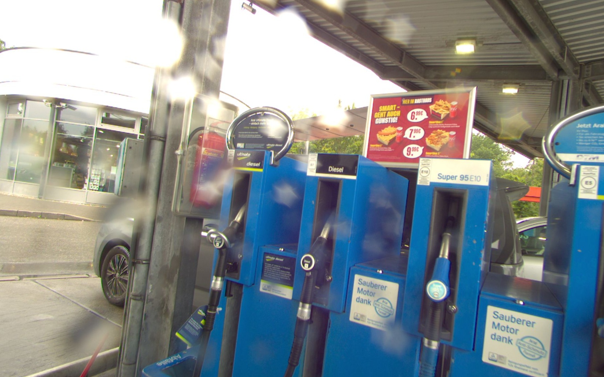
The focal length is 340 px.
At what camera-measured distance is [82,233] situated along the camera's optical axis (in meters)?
8.16

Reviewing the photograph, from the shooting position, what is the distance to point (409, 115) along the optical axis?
143 centimetres

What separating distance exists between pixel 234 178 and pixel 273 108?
0.38 m

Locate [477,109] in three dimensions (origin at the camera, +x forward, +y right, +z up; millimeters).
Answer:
(1215, 628, 273)

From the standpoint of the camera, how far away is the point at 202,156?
5.87ft

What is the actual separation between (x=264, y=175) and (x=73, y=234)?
8148 mm

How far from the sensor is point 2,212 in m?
8.99

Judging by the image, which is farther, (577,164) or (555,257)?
(577,164)

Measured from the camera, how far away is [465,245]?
7.09ft

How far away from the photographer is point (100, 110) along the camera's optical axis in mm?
13332

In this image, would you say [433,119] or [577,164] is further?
[577,164]

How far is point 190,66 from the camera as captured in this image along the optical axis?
204 centimetres

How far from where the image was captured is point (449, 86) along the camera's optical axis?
4.29ft

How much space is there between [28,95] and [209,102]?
49.3 feet

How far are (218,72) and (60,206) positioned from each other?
11927 mm

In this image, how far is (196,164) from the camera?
6.00ft

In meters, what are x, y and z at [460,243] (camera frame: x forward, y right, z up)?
(2.19, 1.03, -0.34)

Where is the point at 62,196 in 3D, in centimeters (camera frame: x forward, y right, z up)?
(1314, -904, -28)

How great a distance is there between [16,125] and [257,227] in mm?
16633

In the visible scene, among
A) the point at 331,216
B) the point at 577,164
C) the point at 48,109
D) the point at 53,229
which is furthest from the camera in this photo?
the point at 48,109

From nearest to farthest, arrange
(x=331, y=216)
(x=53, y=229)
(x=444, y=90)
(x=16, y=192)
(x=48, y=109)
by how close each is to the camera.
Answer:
(x=444, y=90) → (x=331, y=216) → (x=53, y=229) → (x=16, y=192) → (x=48, y=109)

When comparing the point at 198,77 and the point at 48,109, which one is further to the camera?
the point at 48,109

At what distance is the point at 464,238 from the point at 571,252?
0.93 meters
